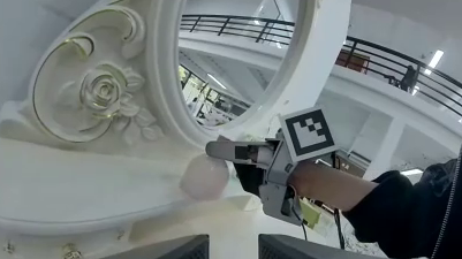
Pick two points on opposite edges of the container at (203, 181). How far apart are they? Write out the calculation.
Real size ≈ 7.2 cm
Edge pixels: (186, 168), (225, 188)
Size in the image = √((225 − 186)² + (188 − 168)²) = 44 px
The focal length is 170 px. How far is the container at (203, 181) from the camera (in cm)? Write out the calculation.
Distance = focal length × real size ÷ size in the image = 170 × 7.2 ÷ 44 = 27.8 cm
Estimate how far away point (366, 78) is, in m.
2.382
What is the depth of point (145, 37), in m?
0.190
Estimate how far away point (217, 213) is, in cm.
43.9
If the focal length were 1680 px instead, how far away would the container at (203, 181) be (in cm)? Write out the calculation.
Distance = focal length × real size ÷ size in the image = 1680 × 7.2 ÷ 44 = 274.9 cm
